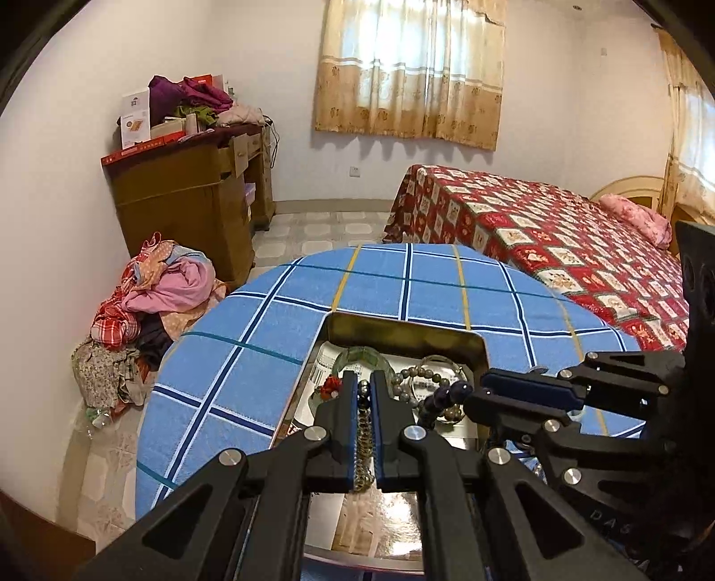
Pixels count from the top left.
hey which is further back, the point at <412, 118> or the point at <511, 264> point at <412, 118>
Check: the point at <201, 251> nearer than 0.5 m to camera? Yes or no? No.
Let me know the depth of the point at <322, 166>. I need it in m. Just the number. 1.95
distance from camera to the point at <284, 121>? I need it in m. Just the number. 1.66
What's the spatial distance between the point at <322, 166> and the point at <511, 264>? I need it in m. Just the number. 1.85
is the point at <376, 166> behind the point at <488, 404> depth-wise
Yes or no? Yes.
